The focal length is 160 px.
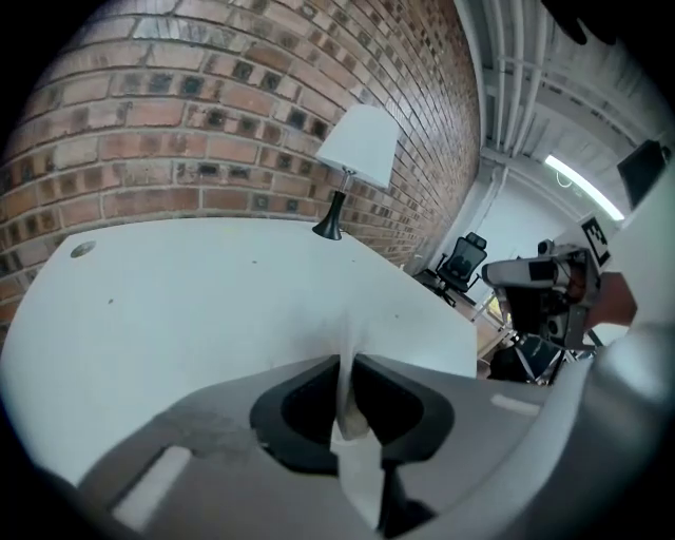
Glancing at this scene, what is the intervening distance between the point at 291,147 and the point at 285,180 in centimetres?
9.5

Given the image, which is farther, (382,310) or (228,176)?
(228,176)

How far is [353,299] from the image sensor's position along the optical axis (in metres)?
0.265

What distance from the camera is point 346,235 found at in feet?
1.824

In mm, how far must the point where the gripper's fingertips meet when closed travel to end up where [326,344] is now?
75

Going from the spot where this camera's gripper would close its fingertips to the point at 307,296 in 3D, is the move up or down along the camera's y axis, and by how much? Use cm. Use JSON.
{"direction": "up", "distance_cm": 2.2}

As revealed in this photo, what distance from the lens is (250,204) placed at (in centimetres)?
37.7

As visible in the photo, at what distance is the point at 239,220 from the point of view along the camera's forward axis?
1.173 ft

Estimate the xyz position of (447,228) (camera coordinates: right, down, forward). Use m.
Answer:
(1.865, -0.844, 2.500)

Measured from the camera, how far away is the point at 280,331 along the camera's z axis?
0.544 ft

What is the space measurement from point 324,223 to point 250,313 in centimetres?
36.5

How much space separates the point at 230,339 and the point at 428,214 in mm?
1695

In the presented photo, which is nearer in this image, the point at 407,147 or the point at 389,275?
the point at 389,275

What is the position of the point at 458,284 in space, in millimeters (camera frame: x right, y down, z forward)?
(1635, 125, 1988)

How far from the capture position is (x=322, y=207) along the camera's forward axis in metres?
0.552

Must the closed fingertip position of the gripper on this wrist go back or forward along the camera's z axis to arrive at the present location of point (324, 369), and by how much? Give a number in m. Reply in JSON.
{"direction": "back", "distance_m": 0.024}

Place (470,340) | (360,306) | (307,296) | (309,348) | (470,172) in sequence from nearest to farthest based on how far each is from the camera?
(309,348)
(307,296)
(360,306)
(470,340)
(470,172)

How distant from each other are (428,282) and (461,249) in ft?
2.647

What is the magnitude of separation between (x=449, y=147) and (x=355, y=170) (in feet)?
4.125

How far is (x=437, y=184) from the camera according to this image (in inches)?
44.41

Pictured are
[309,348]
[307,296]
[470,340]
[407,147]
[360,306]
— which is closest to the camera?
[309,348]

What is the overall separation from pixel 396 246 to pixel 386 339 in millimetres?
1143

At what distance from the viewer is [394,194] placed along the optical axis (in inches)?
32.03

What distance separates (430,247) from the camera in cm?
224.6

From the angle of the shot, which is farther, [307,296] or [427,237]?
[427,237]

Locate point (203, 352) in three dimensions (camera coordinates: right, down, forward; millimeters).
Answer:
(-129, 71, 110)

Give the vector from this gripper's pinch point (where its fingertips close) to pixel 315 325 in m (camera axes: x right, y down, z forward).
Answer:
(-0.042, 0.009, 0.082)
